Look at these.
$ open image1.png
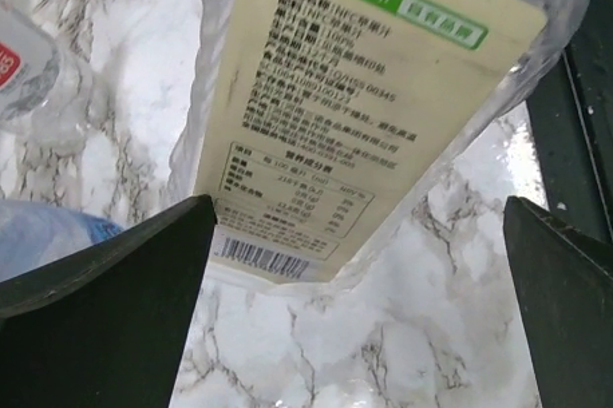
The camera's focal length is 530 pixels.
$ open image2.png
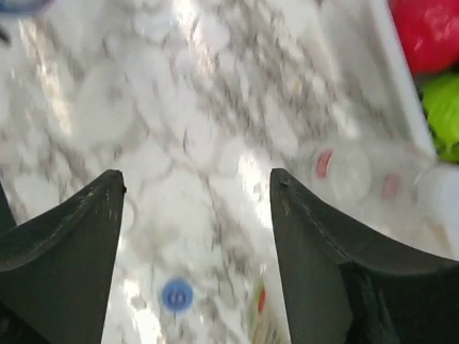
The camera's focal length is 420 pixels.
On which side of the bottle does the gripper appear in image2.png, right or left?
Left
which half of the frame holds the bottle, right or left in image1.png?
Left
